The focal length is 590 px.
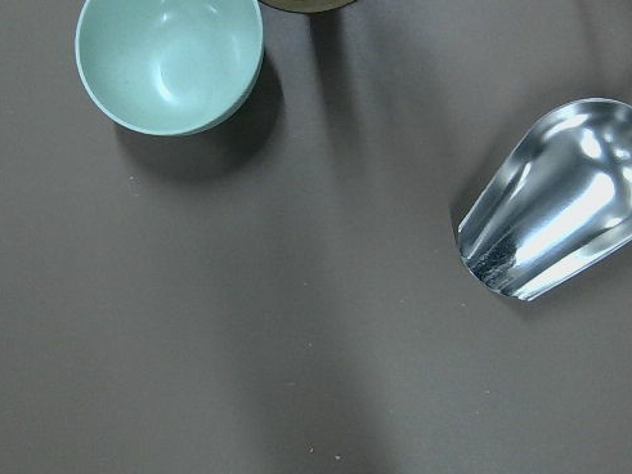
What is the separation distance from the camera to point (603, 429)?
15.90 inches

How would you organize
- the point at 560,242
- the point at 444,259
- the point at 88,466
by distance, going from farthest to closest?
the point at 88,466
the point at 444,259
the point at 560,242

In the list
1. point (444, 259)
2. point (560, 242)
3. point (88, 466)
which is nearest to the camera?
point (560, 242)

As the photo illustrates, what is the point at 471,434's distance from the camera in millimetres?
416

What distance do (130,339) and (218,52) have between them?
0.749ft

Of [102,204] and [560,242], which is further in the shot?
[102,204]

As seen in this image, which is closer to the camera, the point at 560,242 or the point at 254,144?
the point at 560,242

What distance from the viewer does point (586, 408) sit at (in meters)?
0.406

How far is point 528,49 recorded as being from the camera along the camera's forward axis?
0.427 m

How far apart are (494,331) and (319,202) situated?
0.511 ft

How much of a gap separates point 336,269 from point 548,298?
0.151m

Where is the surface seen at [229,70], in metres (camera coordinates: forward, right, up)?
(0.450, -0.065, 0.126)

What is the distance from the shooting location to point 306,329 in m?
0.437

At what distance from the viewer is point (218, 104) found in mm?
445

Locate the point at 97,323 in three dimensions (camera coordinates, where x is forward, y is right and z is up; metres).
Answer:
(0.461, -0.168, -0.067)

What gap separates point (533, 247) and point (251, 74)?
0.735 feet

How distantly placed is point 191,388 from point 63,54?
0.282m

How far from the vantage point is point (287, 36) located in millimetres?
453

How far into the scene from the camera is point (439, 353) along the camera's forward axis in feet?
1.387

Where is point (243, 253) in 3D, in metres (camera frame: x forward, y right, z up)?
(0.448, -0.054, -0.012)

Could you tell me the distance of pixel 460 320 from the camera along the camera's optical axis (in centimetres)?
42.2

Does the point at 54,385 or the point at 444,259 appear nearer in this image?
the point at 444,259

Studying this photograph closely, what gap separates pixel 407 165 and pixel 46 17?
12.36 inches
